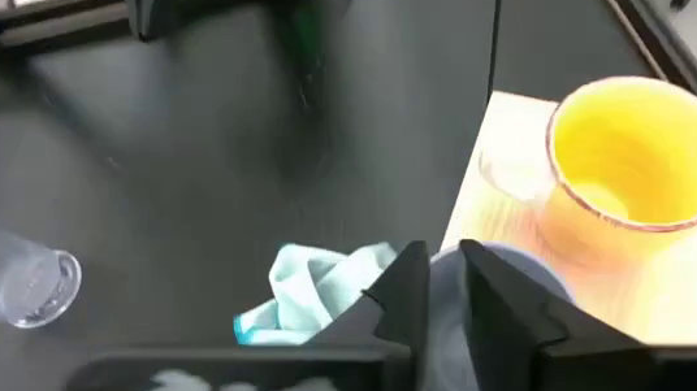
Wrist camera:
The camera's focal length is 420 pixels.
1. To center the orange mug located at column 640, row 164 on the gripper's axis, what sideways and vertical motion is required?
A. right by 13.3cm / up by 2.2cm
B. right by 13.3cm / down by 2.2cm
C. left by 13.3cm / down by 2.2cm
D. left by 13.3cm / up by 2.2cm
B
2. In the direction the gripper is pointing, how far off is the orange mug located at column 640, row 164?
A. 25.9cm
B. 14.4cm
B
